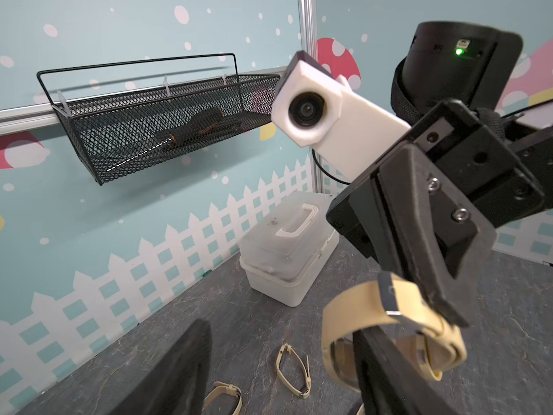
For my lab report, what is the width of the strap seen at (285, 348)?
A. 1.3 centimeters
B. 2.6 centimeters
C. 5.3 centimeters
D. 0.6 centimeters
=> C. 5.3 centimeters
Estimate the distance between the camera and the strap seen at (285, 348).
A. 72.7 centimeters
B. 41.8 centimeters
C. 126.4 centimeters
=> B. 41.8 centimeters
